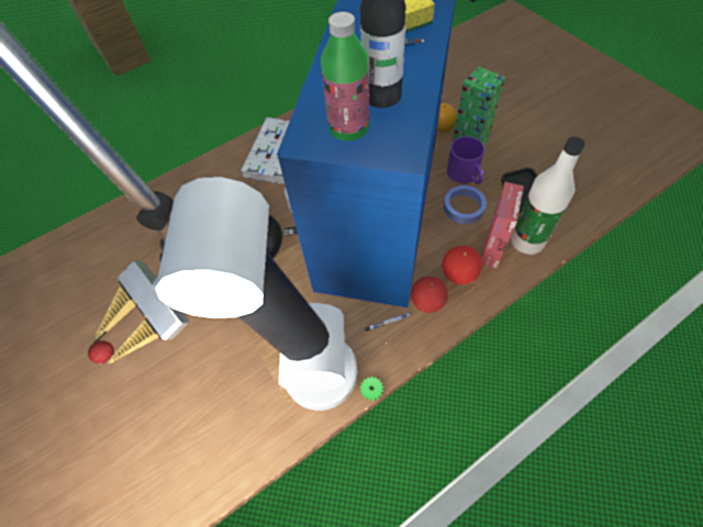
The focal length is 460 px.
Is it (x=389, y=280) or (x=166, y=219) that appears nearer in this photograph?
(x=389, y=280)

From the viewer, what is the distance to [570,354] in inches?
68.95

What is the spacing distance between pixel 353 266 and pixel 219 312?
387mm

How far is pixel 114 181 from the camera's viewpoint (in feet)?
2.85

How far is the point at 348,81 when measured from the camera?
22.99 inches

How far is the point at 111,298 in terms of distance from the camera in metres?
1.04

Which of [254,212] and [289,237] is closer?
[254,212]

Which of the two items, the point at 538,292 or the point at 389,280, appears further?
the point at 538,292

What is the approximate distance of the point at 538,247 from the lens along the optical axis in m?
1.02

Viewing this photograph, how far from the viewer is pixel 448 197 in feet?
3.62

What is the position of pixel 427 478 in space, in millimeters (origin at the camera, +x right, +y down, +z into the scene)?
(256, 721, 1557)

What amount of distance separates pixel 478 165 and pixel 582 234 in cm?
28.5

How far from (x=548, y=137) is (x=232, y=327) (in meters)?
0.93

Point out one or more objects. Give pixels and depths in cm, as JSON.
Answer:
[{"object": "bottle", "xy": [345, 80], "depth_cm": 58.2}, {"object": "gear", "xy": [371, 384], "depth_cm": 89.4}, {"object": "box", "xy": [478, 104], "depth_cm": 107.3}]

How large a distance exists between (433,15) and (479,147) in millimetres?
383

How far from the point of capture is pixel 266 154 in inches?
47.53

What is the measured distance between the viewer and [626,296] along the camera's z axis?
1.86m

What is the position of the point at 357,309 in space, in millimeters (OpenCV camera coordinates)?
(13, 97, 991)
